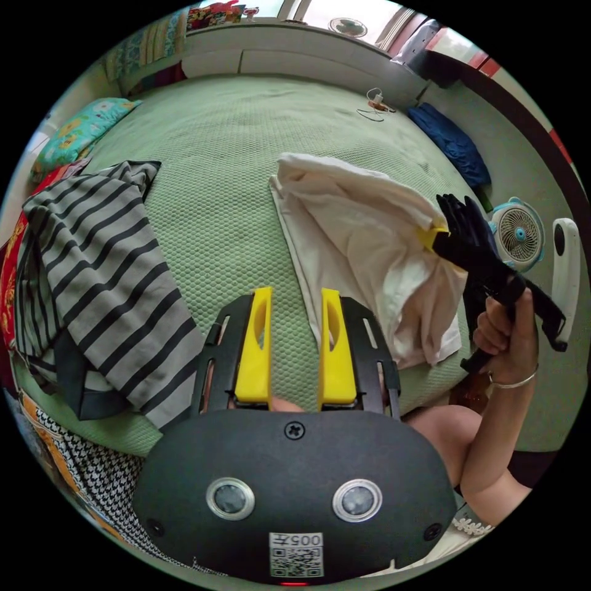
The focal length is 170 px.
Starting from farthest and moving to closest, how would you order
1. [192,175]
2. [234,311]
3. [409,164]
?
[409,164]
[192,175]
[234,311]

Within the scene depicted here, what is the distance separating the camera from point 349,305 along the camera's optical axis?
0.346 ft

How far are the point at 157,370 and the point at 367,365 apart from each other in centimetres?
22.4

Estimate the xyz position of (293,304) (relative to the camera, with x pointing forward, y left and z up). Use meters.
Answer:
(0.220, 0.006, -0.006)

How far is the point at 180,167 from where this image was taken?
211 mm

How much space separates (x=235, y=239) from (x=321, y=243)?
12.0 centimetres

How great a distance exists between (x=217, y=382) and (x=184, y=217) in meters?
0.244

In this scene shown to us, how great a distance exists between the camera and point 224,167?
230 mm

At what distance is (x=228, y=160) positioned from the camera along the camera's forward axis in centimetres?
23.5

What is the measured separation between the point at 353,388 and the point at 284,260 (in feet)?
0.620

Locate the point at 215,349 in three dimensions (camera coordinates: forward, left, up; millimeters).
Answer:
(78, 41, -25)

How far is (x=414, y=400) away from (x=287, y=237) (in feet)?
1.112

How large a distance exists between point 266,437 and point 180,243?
0.803ft

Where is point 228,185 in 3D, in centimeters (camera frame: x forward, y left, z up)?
(22.5, 11.1, 17.9)

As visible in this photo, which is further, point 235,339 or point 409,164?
point 409,164

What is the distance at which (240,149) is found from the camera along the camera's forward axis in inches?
9.72

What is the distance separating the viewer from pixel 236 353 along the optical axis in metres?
0.077

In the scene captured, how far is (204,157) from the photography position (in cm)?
22.6

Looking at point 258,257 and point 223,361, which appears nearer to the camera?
point 223,361

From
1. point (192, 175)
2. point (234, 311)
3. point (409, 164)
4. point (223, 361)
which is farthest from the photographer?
point (409, 164)

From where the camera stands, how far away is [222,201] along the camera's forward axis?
220 millimetres

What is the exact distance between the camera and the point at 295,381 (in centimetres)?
20.1
